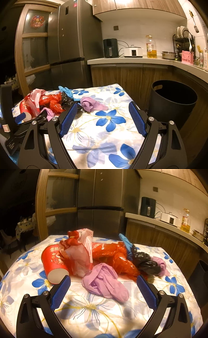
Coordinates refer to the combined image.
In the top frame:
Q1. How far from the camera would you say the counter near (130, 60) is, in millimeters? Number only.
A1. 744

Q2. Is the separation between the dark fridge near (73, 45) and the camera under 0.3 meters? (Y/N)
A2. N

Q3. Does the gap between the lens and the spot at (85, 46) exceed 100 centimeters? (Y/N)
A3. N

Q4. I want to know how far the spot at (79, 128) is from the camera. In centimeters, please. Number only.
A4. 19.3

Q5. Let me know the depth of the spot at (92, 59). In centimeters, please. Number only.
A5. 102.6

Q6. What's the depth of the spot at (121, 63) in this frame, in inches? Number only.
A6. 31.7

